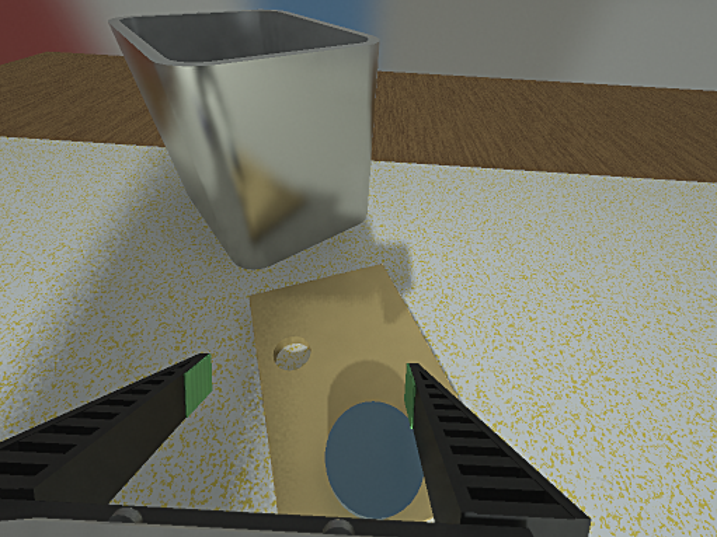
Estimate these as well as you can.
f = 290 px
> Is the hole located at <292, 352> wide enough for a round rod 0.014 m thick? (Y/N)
Y
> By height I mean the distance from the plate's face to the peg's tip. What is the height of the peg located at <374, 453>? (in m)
0.015 m
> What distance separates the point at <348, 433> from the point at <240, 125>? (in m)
0.147 m
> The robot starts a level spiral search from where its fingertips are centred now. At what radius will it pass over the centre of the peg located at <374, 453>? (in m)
0.034 m
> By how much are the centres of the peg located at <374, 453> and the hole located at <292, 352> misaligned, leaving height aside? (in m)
0.064 m
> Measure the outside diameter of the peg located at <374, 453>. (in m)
0.039 m
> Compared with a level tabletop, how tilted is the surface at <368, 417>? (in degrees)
0°
